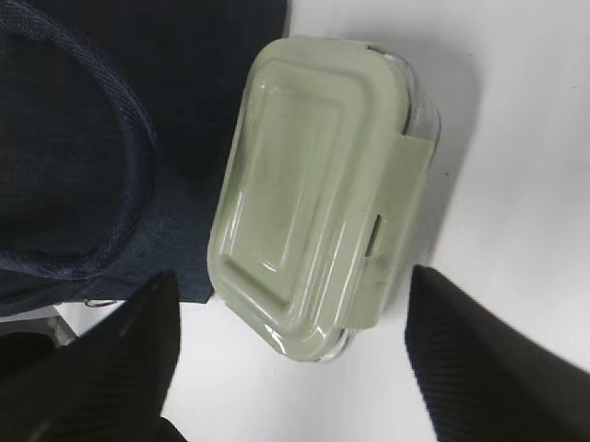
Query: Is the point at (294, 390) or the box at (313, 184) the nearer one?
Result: the box at (313, 184)
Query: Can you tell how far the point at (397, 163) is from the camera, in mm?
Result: 174 millimetres
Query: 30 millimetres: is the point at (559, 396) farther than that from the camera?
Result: yes
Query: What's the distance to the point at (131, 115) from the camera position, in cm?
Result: 18.2 centimetres
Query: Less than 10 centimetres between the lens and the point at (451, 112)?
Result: no
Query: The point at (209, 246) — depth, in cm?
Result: 25.7 centimetres
